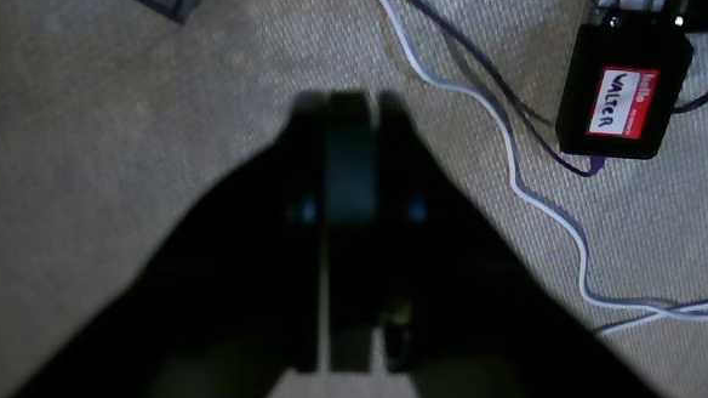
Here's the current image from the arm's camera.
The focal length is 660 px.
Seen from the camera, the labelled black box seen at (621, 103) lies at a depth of 61.1cm.
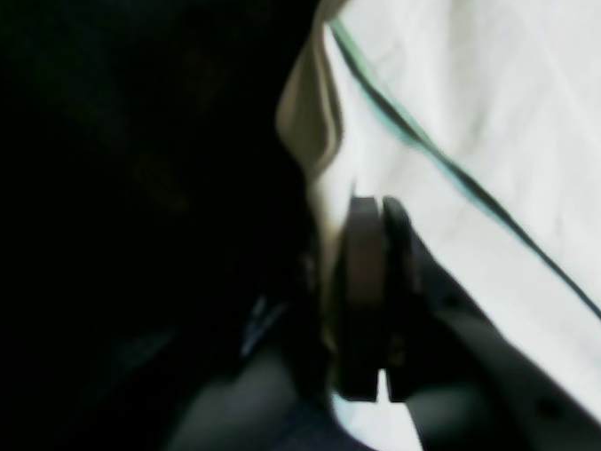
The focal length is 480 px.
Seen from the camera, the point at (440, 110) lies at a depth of 14.8cm.
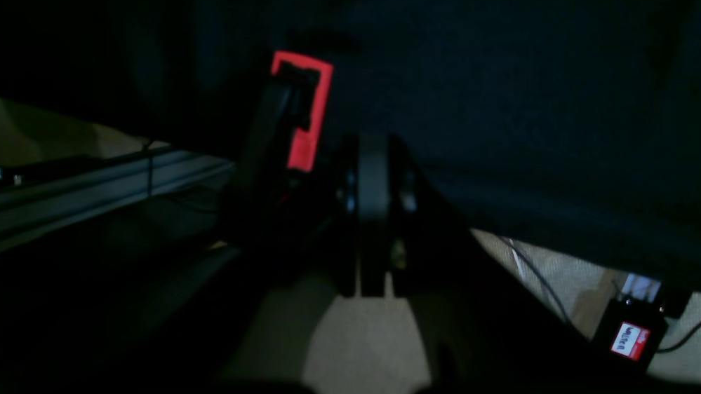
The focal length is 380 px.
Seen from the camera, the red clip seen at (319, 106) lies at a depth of 18.2cm.
